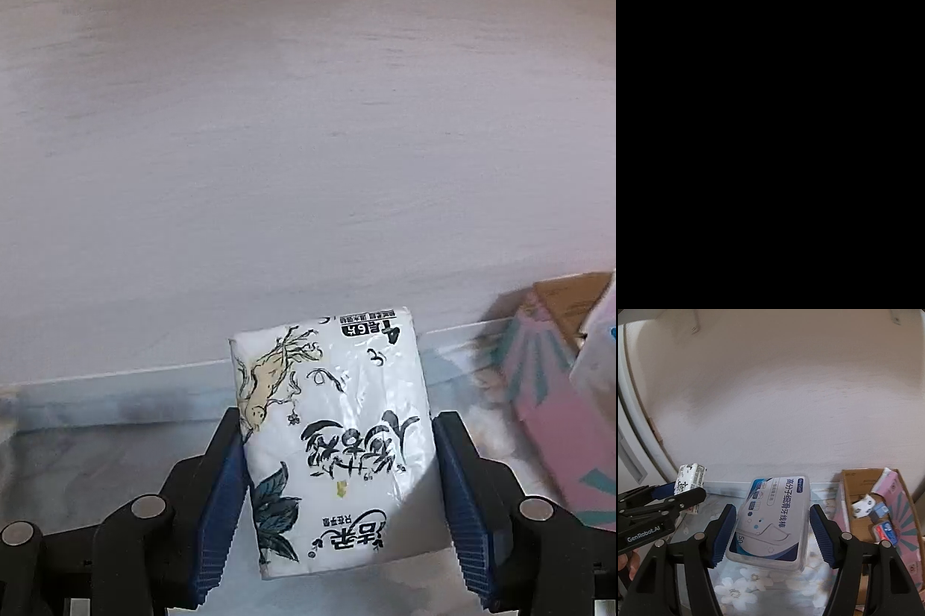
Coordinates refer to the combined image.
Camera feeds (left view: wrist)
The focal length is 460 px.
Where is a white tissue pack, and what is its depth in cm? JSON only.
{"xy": [329, 387], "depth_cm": 11.2}
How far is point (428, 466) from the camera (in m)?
0.110
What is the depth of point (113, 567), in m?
0.064
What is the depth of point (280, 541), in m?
0.104
